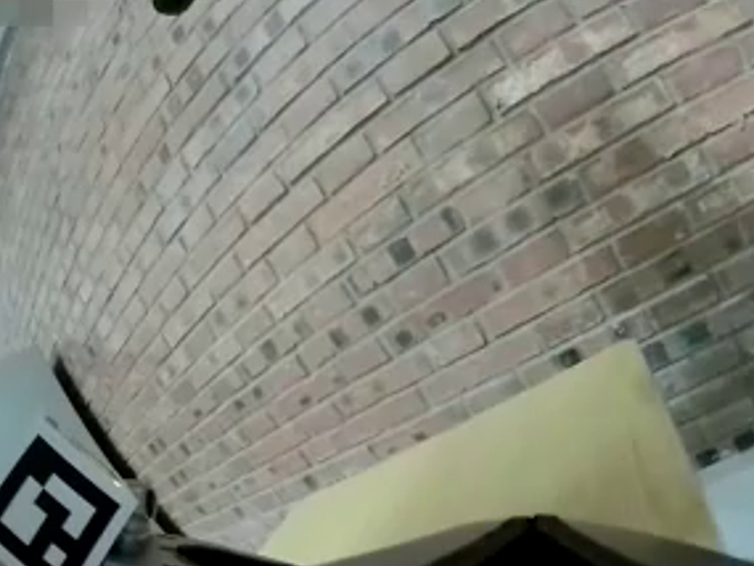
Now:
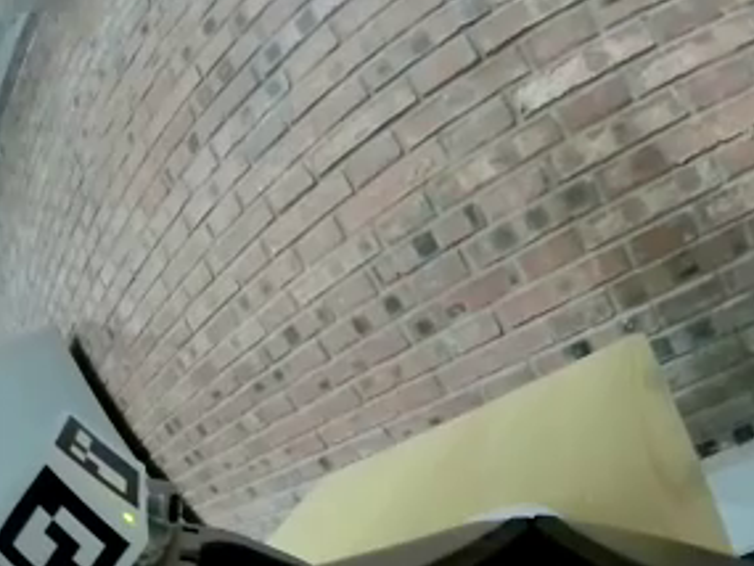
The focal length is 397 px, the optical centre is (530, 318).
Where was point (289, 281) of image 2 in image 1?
[264, 294]
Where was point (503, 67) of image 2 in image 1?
[478, 62]
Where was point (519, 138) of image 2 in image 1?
[497, 136]
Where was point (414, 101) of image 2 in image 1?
[385, 102]
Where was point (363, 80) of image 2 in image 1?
[333, 82]
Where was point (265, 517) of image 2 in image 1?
[252, 537]
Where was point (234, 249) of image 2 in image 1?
[207, 263]
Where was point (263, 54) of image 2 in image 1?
[231, 59]
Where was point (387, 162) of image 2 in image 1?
[360, 166]
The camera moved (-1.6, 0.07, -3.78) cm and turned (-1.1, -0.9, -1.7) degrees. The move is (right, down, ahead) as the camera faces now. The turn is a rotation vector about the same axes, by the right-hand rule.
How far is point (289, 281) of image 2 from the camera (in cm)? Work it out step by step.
Same point in image 1: (264, 294)
Lens distortion: too large to triangulate
Depth by eye ≈ 73.9 cm
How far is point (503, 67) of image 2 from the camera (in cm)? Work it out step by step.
Same point in image 1: (478, 62)
Lens distortion: too large to triangulate
Depth by eye ≈ 56.2 cm
